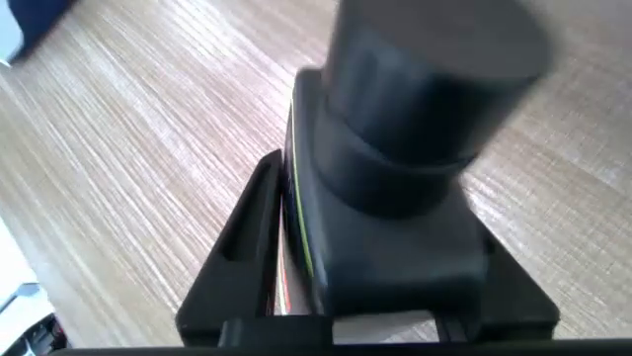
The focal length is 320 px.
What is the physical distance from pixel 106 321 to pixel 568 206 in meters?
0.26

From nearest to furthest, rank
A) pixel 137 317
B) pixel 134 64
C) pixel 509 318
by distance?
pixel 509 318 → pixel 137 317 → pixel 134 64

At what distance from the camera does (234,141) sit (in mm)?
204

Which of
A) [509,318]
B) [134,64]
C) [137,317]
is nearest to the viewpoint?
[509,318]

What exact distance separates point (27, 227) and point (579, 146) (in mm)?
339

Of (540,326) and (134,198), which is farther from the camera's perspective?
(134,198)

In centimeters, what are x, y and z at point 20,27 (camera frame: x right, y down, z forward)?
(-23.5, -12.0, 25.5)

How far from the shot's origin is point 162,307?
0.18 metres

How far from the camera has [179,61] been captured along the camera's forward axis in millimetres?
232

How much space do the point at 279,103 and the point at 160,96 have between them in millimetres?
90

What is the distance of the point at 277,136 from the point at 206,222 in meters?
0.07

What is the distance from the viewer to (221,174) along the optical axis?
19.9 centimetres

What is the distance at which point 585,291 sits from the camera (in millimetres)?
144

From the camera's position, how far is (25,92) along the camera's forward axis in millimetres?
257

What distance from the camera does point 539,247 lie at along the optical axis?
0.502ft

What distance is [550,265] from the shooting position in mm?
150

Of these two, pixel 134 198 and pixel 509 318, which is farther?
pixel 134 198

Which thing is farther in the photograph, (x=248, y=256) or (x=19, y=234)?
(x=19, y=234)

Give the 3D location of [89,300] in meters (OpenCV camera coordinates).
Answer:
(-0.136, 0.074, 0.192)

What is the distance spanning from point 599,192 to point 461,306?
0.14 meters

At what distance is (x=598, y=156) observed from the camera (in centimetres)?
16.0

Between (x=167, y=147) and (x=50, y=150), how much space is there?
98 millimetres

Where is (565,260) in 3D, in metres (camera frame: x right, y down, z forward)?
(0.117, 0.039, 0.149)
